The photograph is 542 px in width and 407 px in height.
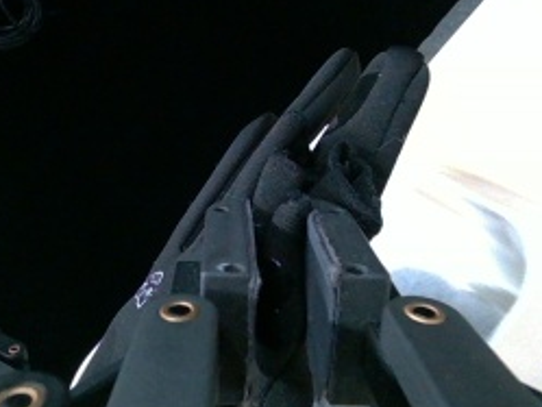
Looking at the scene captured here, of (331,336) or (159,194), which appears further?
(159,194)

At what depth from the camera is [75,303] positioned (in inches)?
40.07

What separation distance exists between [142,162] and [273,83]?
0.336 meters

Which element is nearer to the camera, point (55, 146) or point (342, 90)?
point (342, 90)

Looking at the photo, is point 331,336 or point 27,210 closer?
point 331,336

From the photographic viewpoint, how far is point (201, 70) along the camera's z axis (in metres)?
0.962

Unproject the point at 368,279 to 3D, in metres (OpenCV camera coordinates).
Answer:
(0.014, 0.011, 0.073)

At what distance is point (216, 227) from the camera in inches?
3.49

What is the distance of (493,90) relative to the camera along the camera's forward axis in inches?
15.08

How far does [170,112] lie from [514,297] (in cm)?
80.1

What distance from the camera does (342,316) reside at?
7.3cm

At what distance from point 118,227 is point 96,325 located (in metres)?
0.251

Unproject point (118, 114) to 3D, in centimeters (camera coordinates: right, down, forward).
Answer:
(-30.3, -17.8, 91.5)

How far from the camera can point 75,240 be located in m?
0.967

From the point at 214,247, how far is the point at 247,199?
2.6cm

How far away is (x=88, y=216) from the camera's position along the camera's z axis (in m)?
0.959

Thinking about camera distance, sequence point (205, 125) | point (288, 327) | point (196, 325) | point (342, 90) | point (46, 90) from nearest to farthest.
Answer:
point (196, 325) < point (288, 327) < point (342, 90) < point (46, 90) < point (205, 125)

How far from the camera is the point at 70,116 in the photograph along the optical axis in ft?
2.861

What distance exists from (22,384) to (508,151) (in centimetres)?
35.1

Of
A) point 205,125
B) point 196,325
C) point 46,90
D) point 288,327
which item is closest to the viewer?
point 196,325

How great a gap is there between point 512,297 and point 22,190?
2.829ft

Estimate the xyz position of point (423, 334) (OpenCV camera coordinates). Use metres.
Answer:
(0.020, 0.017, 0.065)

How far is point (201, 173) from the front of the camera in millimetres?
1048
